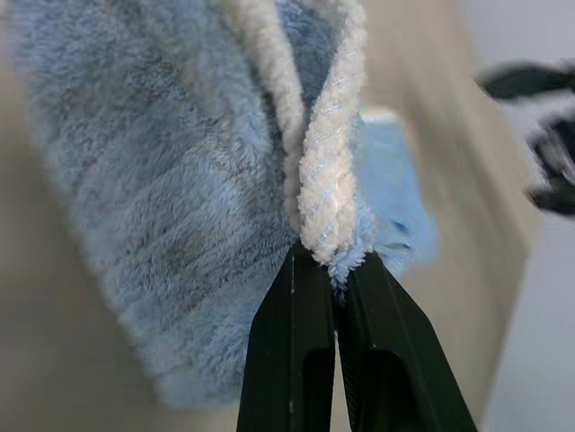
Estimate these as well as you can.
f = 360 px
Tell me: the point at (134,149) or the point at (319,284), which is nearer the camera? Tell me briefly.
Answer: The point at (319,284) is closest.
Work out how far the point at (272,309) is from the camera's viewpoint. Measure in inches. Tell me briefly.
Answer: The camera is 2.6 in from the point at (272,309).
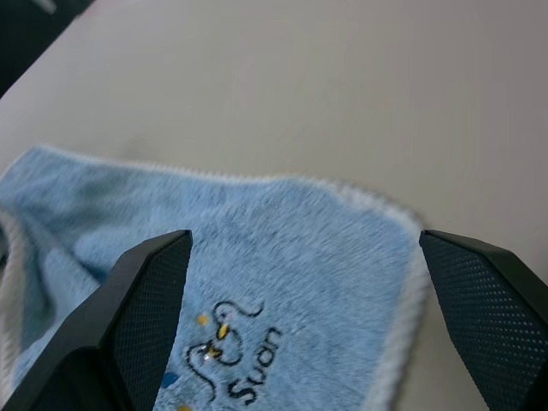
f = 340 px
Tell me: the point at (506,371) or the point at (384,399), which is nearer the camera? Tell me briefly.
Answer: The point at (506,371) is closest.
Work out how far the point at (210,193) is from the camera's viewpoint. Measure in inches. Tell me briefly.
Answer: The camera is 8.6 in from the point at (210,193).
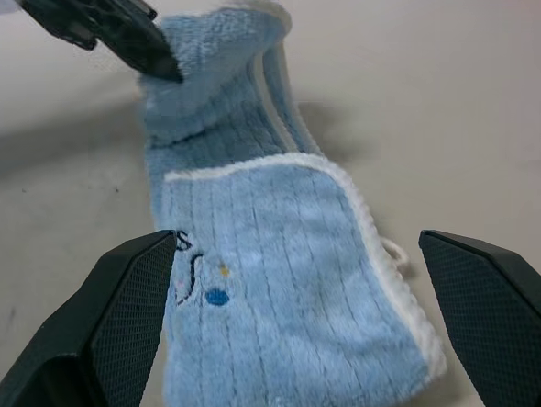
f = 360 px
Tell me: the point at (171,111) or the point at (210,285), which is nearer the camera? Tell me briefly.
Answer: The point at (210,285) is closest.
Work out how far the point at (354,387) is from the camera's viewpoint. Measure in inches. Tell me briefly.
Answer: The camera is 5.4 in from the point at (354,387).
